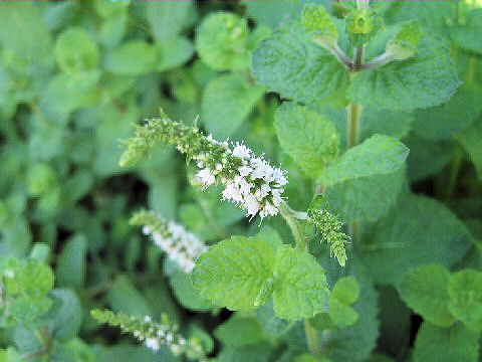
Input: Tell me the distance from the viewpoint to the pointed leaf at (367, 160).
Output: 13.3 inches
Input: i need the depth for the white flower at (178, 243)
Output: 16.4 inches
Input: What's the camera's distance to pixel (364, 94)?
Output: 14.2 inches
